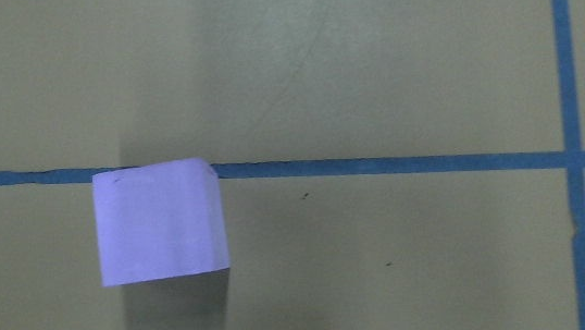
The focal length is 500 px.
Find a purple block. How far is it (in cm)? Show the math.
Pixel: (158, 211)
Edge pixels: (150, 166), (166, 277)
Apparent size = sqrt((166 - 150)^2 + (277 - 166)^2) = 112 px
Physical size ≈ 5.8 cm
Depth = focal length * physical size / apparent size = 500 * 5.8 / 112 = 25.9 cm
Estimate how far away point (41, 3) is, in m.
0.35
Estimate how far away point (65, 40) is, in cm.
34.5
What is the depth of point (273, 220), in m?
0.31
